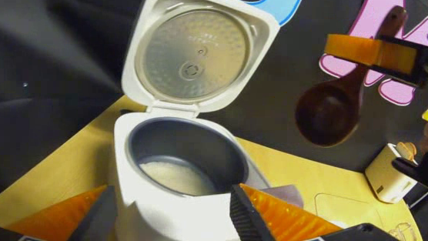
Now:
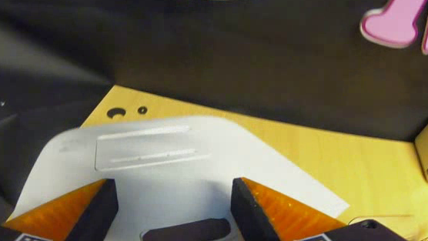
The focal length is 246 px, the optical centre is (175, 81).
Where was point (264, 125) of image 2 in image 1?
[243, 143]
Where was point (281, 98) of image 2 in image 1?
[258, 117]
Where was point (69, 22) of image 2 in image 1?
[121, 30]
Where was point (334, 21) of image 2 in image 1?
[303, 59]
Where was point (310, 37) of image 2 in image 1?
[286, 68]
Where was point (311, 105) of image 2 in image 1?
[280, 125]
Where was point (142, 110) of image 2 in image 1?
hidden
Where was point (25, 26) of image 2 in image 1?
[78, 25]
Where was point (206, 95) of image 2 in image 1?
hidden
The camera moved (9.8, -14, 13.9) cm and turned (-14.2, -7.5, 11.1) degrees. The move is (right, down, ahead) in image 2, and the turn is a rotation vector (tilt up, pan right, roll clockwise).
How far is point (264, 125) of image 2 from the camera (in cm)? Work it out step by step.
Same point in image 1: (243, 143)
Lens distortion: too large to triangulate
Depth ≈ 57.6 cm
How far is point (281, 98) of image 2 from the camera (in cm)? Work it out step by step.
Same point in image 1: (258, 117)
Lens distortion: too large to triangulate
Depth ≈ 47.9 cm
